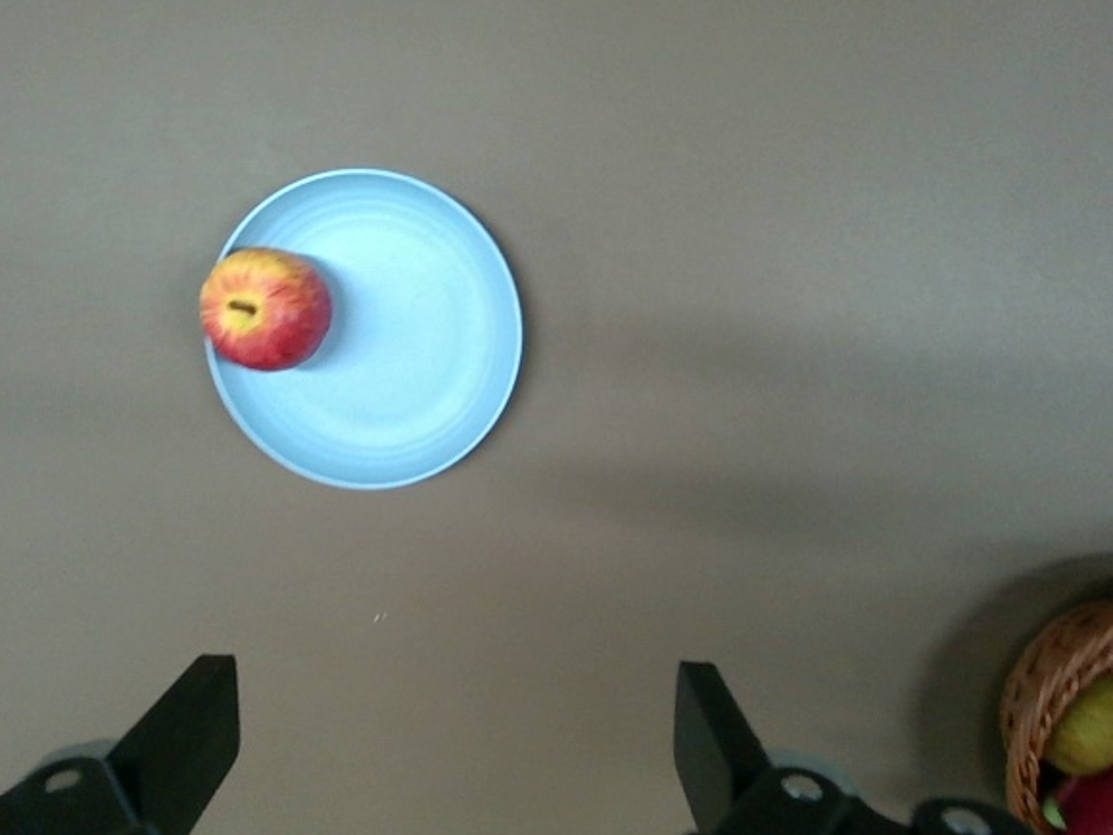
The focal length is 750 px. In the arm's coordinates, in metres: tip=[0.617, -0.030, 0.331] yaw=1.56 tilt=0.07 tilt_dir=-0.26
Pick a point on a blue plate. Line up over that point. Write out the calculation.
Blue plate: at (407, 384)
Going straight down, the gripper lands at: (498, 436)
Error right in the image ≈ -0.058 m
Error up in the image ≈ 0.037 m
Image right, in the arm's axes = (cos(yaw), sin(yaw)) = (cos(1.56), sin(1.56)) = (0.011, 1.000)
Image up, in the arm's axes = (-sin(yaw), cos(yaw)) = (-1.000, 0.011)
Move = error right · image right + error up · image up = -0.058 · (0.011, 1.000) + 0.037 · (-1.000, 0.011) = (-0.038, -0.058) m
New position = tip + move = (0.617, -0.030) + (-0.038, -0.058) = (0.579, -0.088) m
Length of the move = √((-0.038)² + (-0.058)²) = 0.069 m
Lined up before moving (within 0.02 m)? 0.069 ≥ 0.02, so no
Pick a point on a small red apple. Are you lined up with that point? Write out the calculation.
Small red apple: at (265, 300)
Going straight down, the gripper lands at: (498, 436)
Error right in the image ≈ -0.130 m
Error up in the image ≈ 0.094 m
Image right, in the arm's axes = (cos(yaw), sin(yaw)) = (cos(1.56), sin(1.56)) = (0.011, 1.000)
Image up, in the arm's axes = (-sin(yaw), cos(yaw)) = (-1.000, 0.011)
Move = error right · image right + error up · image up = -0.130 · (0.011, 1.000) + 0.094 · (-1.000, 0.011) = (-0.095, -0.129) m
New position = tip + move = (0.617, -0.030) + (-0.095, -0.129) = (0.522, -0.159) m
Length of the move = √((-0.095)² + (-0.129)²) = 0.160 m
Lined up (within 0.02 m)? 0.160 ≥ 0.02, so no
